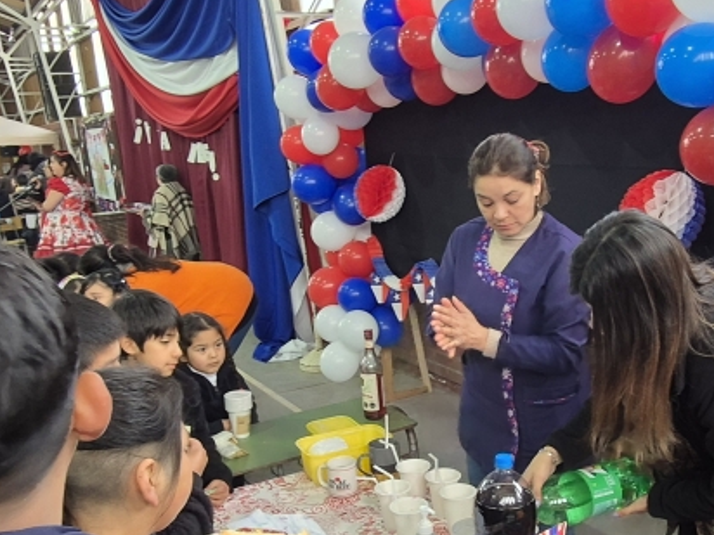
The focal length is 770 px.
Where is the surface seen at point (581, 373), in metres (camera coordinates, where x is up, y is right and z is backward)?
(-0.30, 0.64, -2.10)

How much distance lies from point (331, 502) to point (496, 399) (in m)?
0.56

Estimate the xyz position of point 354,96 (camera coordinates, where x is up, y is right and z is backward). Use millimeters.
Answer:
(887, 3, -4213)

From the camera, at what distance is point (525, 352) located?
1977mm

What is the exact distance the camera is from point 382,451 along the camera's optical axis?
82.0 inches

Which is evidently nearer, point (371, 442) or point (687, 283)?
point (687, 283)

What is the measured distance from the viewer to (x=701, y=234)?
9.02ft

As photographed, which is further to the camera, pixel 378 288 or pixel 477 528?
pixel 378 288

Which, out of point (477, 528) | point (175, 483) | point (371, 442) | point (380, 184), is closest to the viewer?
point (175, 483)

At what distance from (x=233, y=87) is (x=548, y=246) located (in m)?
4.60

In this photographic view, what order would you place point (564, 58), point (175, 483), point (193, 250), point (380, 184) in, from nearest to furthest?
1. point (175, 483)
2. point (564, 58)
3. point (380, 184)
4. point (193, 250)

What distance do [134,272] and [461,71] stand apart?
1.76m

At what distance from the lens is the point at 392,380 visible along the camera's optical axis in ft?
16.4

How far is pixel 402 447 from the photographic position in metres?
2.82

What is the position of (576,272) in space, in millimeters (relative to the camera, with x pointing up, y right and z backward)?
(-10, 399, -1368)

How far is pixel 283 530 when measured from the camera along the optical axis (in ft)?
5.91

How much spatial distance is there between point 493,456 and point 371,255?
2.54 metres

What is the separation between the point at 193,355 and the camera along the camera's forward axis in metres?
2.69

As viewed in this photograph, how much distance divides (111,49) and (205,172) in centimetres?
205

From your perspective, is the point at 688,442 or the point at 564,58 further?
the point at 564,58

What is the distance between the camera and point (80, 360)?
2.30ft

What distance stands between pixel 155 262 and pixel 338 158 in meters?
1.31

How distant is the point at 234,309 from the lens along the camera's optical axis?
4055 mm
